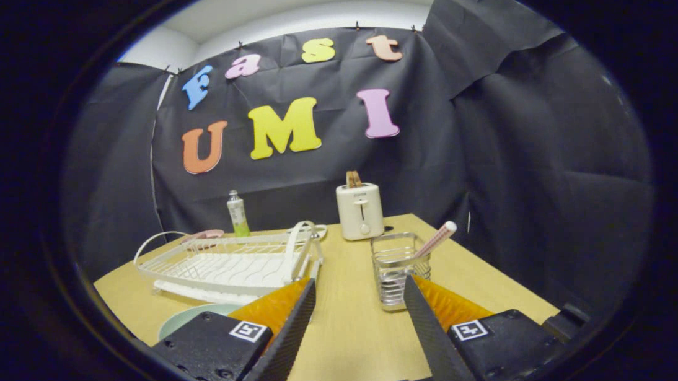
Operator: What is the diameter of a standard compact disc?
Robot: A standard compact disc is 12 centimetres across.
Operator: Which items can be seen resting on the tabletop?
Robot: Toaster, white rack, bottle, wire basket, green dish
Operator: Guess how far the wooden table at pixel [349, 339] is from the lens.
Robot: roughly 6.5 inches
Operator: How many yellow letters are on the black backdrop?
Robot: There are two yellow letters.
Operator: How far away does the spoon at pixel [436, 238] sit from the point where this was shot?
Robot: roughly 6.9 inches
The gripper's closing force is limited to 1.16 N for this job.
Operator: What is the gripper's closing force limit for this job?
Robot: The closing force limit is 1.16 N.
Operator: Depth estimate for the point at pixel [225, 265], please.
Robot: roughly 15.9 inches
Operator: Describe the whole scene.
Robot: A light wooden table stands in front of black fabric hung as a backdrop, with colourful letters fixed to it. Kitchen items, including a white rack and a small appliance, sit on the table. Two gripper fingers with orange parts reach in from the bottom of the view.
